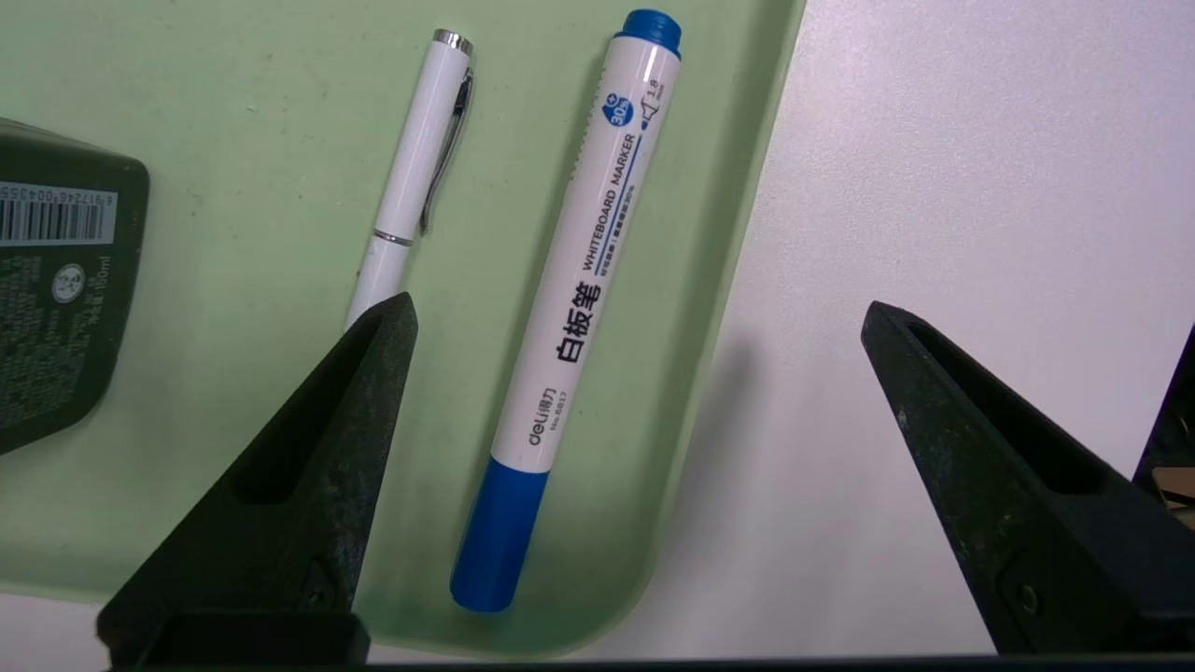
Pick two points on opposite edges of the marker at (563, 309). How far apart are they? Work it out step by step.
Actual span: about 1.5 cm
Edges: (534, 301), (598, 320)
Span in the image = sqrt((598 - 534)^2 + (320 - 301)^2) = 67 px
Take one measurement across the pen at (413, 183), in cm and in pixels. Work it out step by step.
Actual span: about 1.1 cm
Edges: (388, 176), (434, 190)
Span in the image = sqrt((434 - 388)^2 + (190 - 176)^2) = 48 px
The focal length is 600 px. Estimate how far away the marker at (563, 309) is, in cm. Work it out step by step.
Distance = focal length * actual span / span in the image = 600 * 1.5 / 67 = 13.4 cm
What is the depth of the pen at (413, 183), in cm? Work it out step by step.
Distance = focal length * actual span / span in the image = 600 * 1.1 / 48 = 13.8 cm
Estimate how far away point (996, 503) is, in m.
0.082
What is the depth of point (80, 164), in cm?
11.4
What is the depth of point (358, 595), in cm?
15.5
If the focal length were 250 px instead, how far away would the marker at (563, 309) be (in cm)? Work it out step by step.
Distance = focal length * actual span / span in the image = 250 * 1.5 / 67 = 5.6 cm
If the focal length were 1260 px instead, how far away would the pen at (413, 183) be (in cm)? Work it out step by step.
Distance = focal length * actual span / span in the image = 1260 * 1.1 / 48 = 28.9 cm
